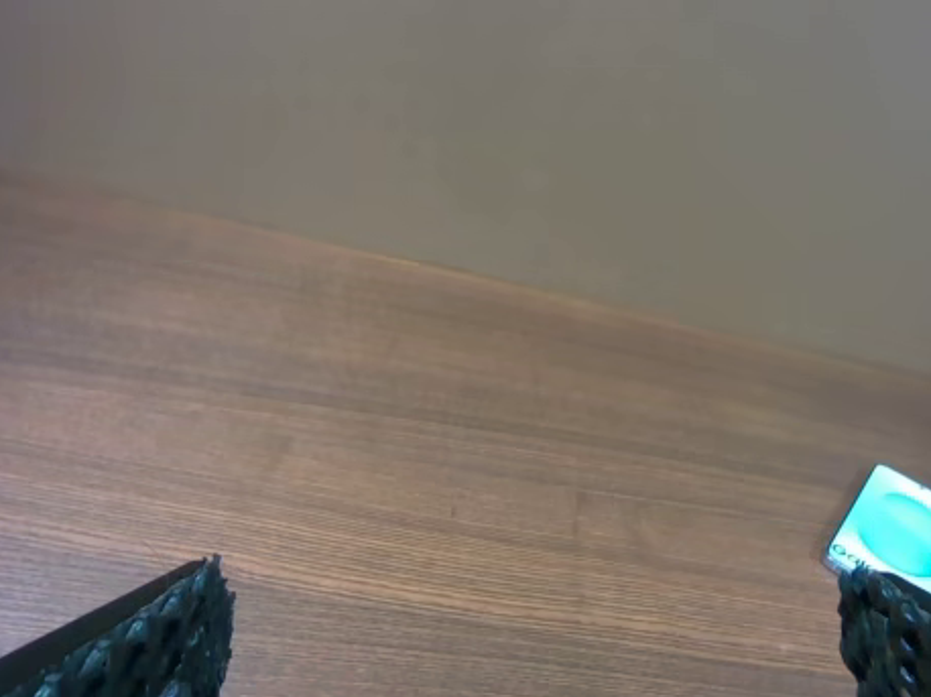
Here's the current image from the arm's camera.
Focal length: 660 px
Query: What's the depth to the phone?
Result: approximately 17.1 in
Query: gripper has to go left to reach the phone? Yes or no?
Result: no
